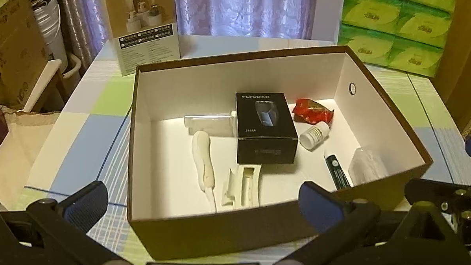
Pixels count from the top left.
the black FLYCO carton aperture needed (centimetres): 7.8
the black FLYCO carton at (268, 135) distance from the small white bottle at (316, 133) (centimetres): 10.6
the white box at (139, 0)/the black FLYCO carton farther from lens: white box
